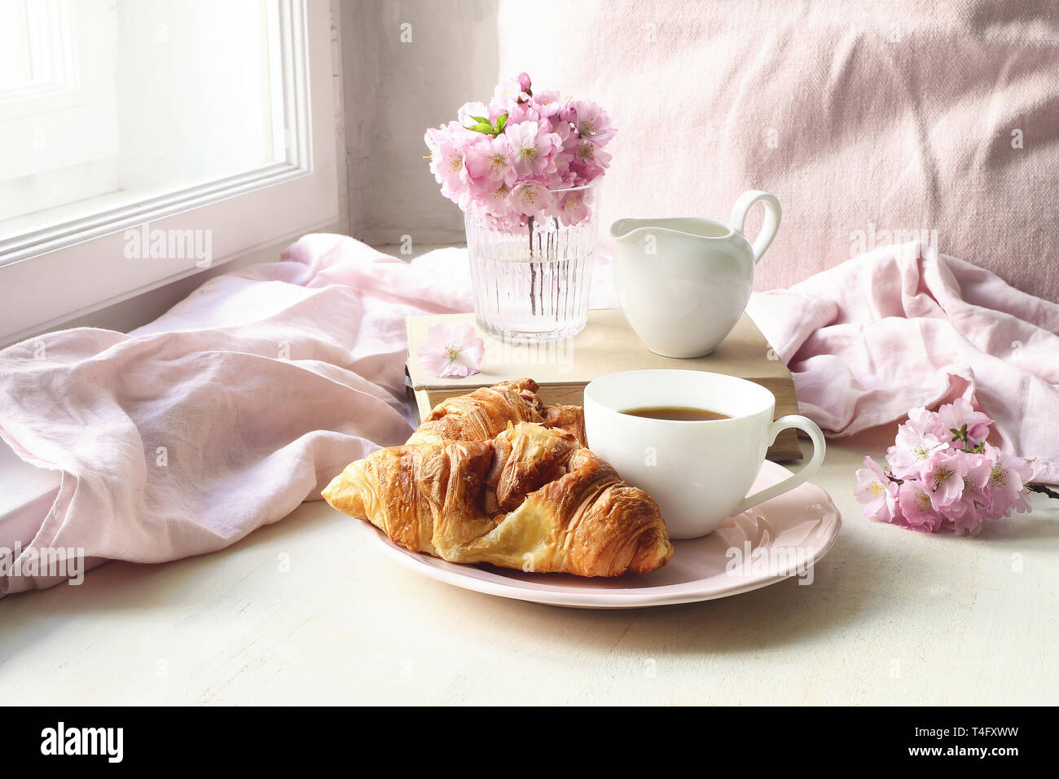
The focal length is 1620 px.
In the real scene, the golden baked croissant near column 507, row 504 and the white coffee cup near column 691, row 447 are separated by 85 millimeters, point to point.
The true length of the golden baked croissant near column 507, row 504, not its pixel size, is 144 millimeters.
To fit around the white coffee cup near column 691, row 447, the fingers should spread 75 millimeters.
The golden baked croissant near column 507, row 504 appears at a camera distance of 706 millimeters.
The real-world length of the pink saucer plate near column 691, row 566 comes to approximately 206 millimeters.
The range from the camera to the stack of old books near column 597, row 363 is 884 millimeters.
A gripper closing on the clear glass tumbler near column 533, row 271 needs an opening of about 84 millimeters.
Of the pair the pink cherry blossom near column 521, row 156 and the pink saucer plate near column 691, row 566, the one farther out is the pink cherry blossom.
